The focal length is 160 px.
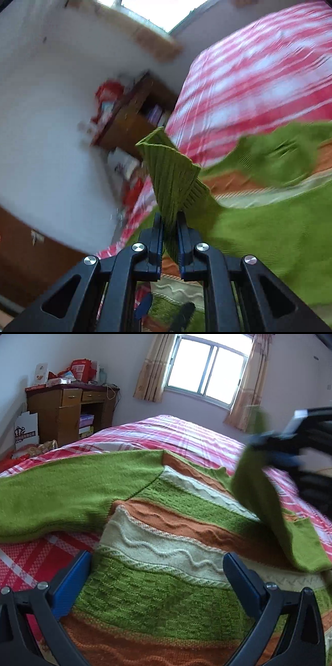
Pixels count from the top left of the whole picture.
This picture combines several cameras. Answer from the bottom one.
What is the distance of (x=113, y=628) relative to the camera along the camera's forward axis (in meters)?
0.062

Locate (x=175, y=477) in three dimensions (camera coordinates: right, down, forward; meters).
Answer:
(0.013, -0.030, 0.201)

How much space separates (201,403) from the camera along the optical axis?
66.32 inches

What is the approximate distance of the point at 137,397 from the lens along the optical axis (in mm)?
1656

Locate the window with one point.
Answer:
(206, 372)

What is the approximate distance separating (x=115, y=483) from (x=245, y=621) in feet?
0.592

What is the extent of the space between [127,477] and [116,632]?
0.155 meters

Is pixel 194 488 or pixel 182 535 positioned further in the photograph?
pixel 194 488

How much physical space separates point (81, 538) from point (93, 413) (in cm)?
200.3

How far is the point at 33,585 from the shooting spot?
0.211 ft

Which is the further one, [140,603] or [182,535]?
[182,535]

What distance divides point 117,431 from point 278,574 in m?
0.479

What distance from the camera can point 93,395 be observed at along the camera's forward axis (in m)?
1.250

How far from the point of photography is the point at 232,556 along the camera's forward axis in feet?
0.321

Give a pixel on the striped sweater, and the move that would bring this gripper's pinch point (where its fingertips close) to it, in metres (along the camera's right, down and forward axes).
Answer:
(161,563), offset (0.005, 0.003, -0.025)

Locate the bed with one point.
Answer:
(187, 436)

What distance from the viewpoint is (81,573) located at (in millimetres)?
78

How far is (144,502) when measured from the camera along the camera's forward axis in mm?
147

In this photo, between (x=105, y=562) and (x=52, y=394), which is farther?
(x=52, y=394)

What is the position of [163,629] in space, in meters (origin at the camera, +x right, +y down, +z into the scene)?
(0.000, 0.077, 0.070)
